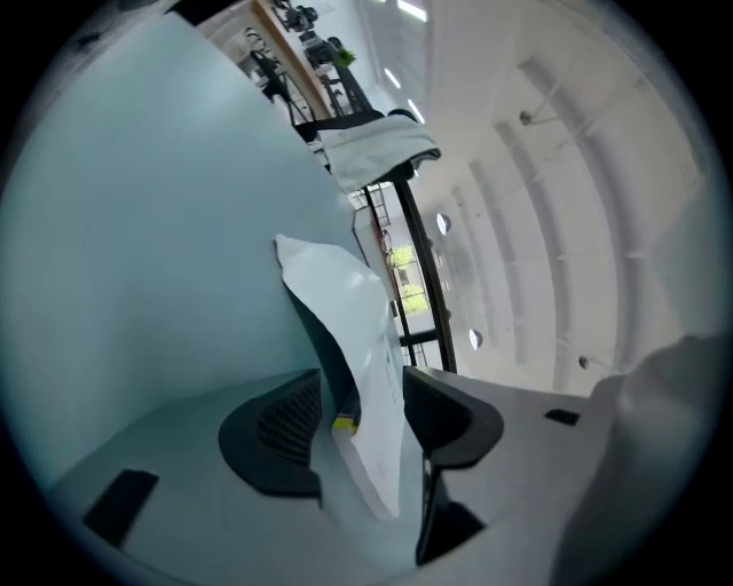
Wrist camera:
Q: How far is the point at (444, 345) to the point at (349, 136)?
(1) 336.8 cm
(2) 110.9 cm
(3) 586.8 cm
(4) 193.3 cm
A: 2
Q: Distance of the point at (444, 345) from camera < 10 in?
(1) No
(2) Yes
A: 1
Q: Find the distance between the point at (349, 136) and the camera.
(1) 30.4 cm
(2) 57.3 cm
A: 2
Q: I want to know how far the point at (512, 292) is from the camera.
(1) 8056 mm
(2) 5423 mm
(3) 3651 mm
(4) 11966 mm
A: 3
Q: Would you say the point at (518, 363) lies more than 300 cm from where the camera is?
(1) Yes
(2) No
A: 1
